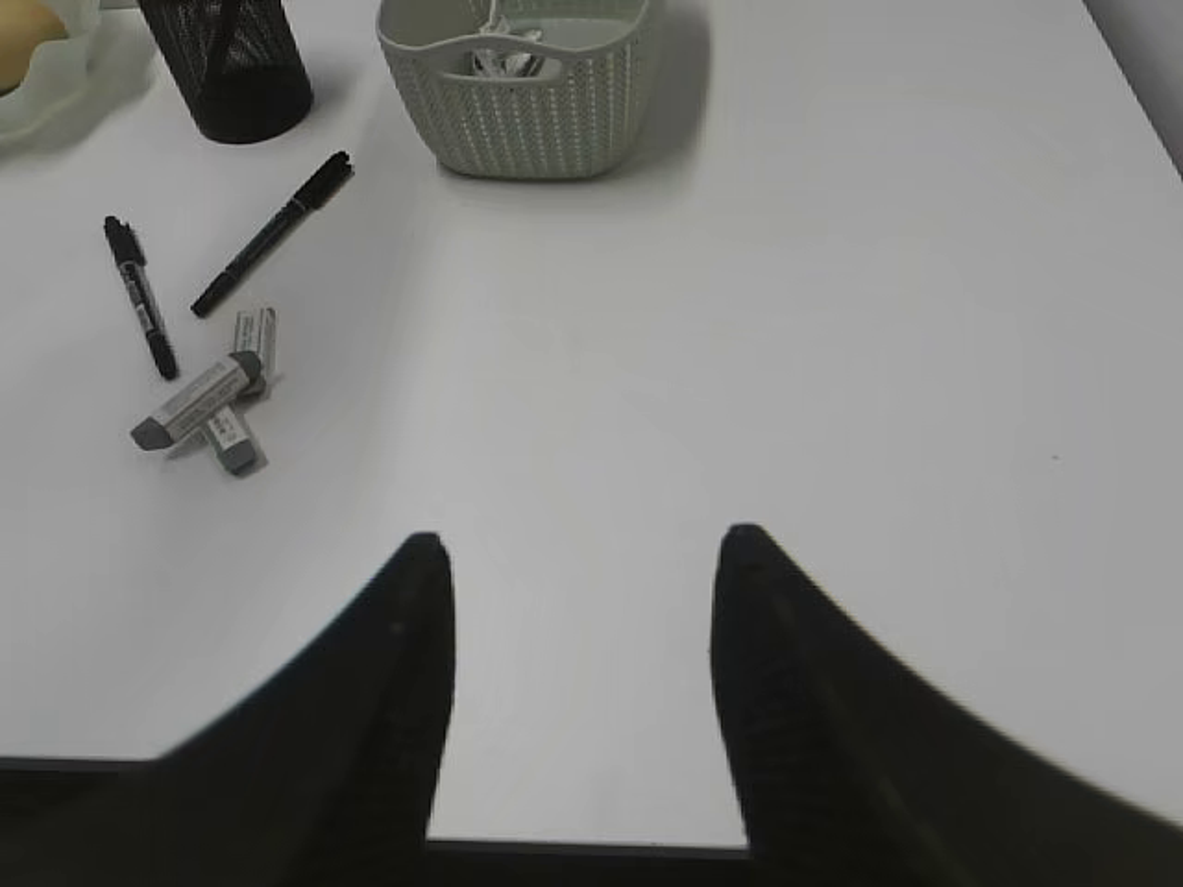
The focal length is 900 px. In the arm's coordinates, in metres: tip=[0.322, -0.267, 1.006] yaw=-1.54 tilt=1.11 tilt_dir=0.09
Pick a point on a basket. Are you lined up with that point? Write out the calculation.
Basket: pixel (527, 102)
Spot straight below the gripper: below the image
Offset right in the image ≈ -0.041 m
Offset up in the image ≈ 0.372 m
Image right, in the arm's axes = (cos(yaw), sin(yaw)) = (cos(-1.54), sin(-1.54)) = (0.031, -1.000)
Image up, in the arm's axes = (-sin(yaw), cos(yaw)) = (1.000, 0.031)
Move = offset right × image right + offset up × image up = -0.041 × (0.031, -1.000) + 0.372 × (1.000, 0.031) = (0.371, 0.053) m
New position = tip + move = (0.322, -0.267) + (0.371, 0.053) = (0.693, -0.214) m
Length of the move = √(0.371² + 0.053²) = 0.375 m
Lined up (within 0.02 m)? 0.375 ≥ 0.02, so no
